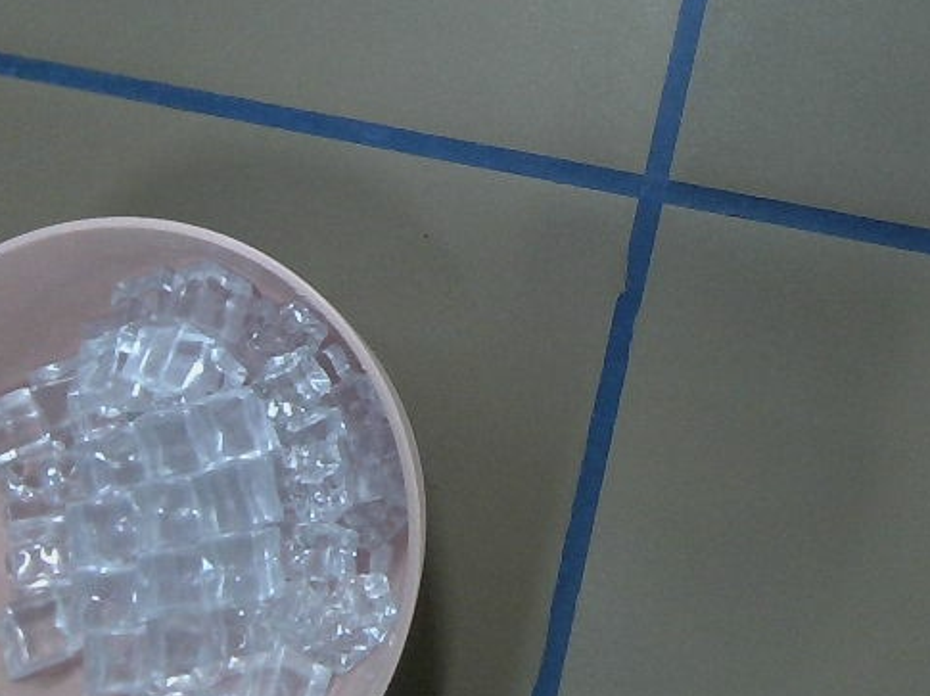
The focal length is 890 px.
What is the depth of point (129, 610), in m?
0.32
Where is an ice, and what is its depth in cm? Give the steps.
Pixel: (31, 637)
Endpoints: (21, 597), (47, 667)
Size in pixels = √((47 - 21)² + (667 - 597)²) = 75 px
Actual size ≈ 2.8 cm
Depth = focal length × actual size / size in pixels = 890 × 2.8 / 75 = 33.2 cm
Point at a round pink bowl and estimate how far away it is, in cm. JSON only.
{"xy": [27, 296], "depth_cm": 31.1}
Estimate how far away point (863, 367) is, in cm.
35.7
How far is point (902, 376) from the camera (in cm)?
35.6
